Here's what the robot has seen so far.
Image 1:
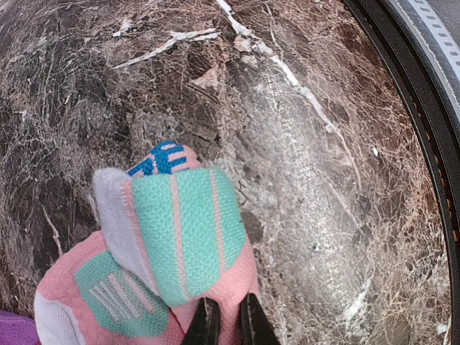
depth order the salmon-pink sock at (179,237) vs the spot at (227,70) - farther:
The spot at (227,70)
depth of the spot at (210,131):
12.9cm
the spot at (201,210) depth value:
7.8cm
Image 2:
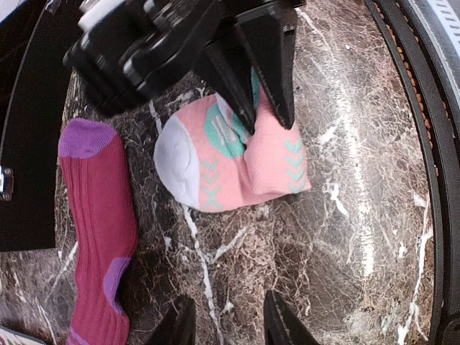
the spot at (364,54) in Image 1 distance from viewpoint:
14.0cm
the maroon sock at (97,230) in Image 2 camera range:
20.3cm
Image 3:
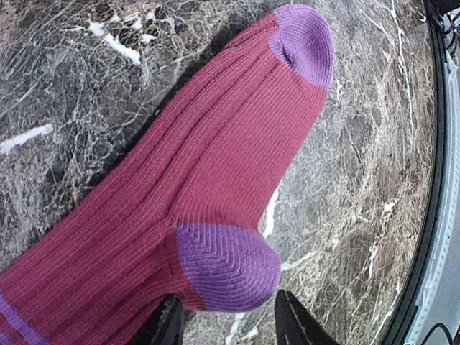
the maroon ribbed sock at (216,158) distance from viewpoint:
11.5cm
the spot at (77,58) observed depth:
10.0cm
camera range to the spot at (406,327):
20.4cm
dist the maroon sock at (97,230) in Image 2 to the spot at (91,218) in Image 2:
1.3cm
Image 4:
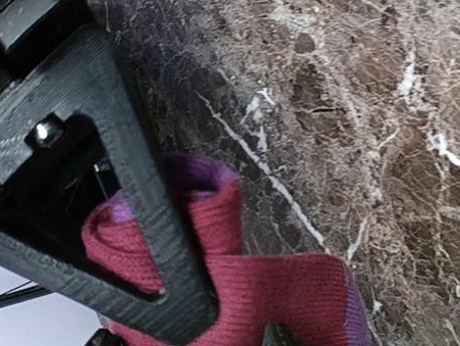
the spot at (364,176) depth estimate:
22.2cm
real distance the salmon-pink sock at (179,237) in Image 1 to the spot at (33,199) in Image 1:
11.5cm
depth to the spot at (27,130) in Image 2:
19.6cm
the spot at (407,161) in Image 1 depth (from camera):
12.6cm
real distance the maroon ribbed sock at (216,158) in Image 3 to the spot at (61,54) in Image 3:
9.8cm
